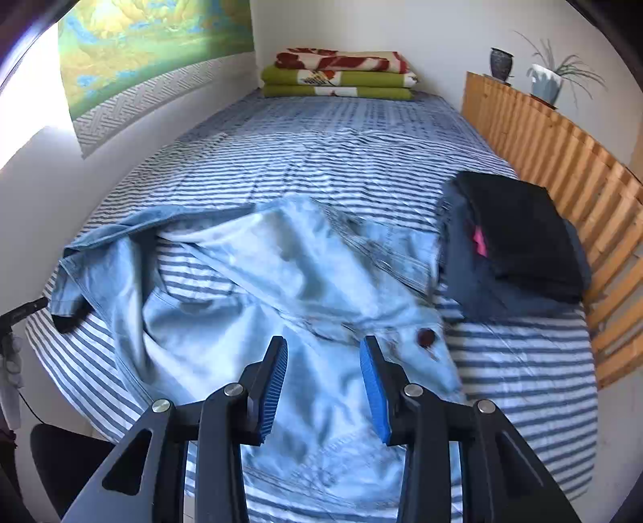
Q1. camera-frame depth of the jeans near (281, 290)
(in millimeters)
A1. 326 mm

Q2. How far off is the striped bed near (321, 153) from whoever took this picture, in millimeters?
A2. 624 mm

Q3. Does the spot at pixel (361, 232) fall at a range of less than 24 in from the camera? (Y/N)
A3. Y

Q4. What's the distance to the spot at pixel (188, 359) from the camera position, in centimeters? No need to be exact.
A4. 28 cm

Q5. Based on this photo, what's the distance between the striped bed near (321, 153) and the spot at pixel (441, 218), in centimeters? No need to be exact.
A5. 40 cm

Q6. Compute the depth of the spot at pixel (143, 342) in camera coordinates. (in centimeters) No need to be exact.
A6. 29 cm

